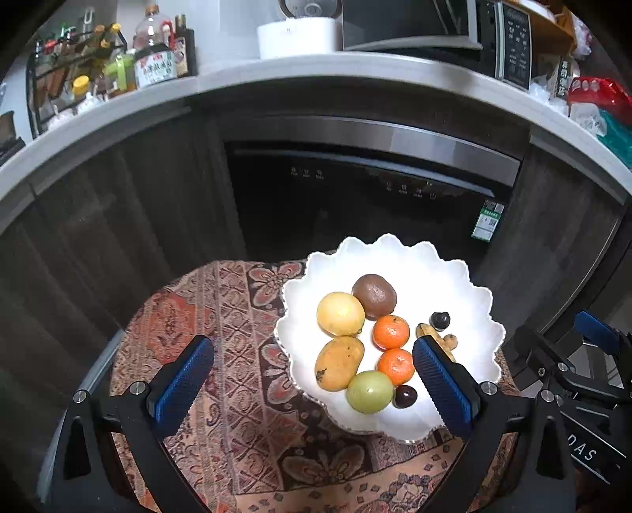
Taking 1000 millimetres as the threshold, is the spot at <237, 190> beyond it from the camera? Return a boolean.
false
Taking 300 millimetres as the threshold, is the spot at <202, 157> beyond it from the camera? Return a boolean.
true
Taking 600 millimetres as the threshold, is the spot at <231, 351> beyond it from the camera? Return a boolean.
false
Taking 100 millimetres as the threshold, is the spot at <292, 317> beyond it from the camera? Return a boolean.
true
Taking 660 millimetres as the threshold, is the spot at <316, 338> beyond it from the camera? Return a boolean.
false
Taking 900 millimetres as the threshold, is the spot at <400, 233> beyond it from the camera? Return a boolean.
false
